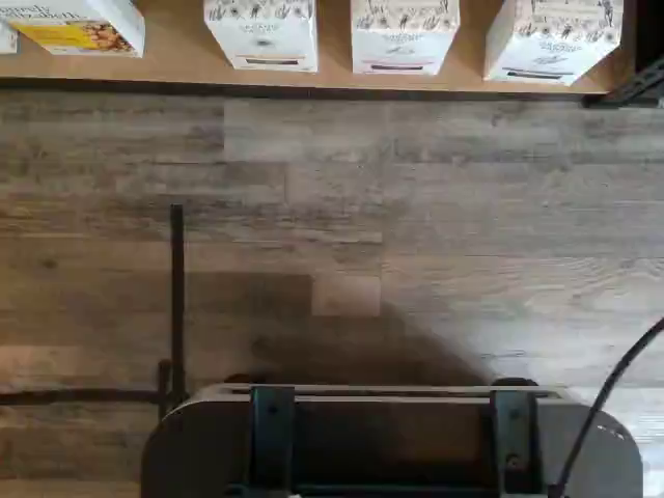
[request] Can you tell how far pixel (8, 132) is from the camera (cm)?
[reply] It's roughly 97.3 centimeters from the lens.
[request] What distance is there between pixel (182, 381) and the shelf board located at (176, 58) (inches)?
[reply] Looks like 18.8 inches.
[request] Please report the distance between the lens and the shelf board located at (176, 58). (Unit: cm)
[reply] Looks like 89.7 centimeters.
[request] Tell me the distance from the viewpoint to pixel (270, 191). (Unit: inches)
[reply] Approximately 38.0 inches.
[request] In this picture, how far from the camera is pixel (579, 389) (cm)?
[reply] It's 95.4 centimeters away.
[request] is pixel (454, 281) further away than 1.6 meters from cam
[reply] No.
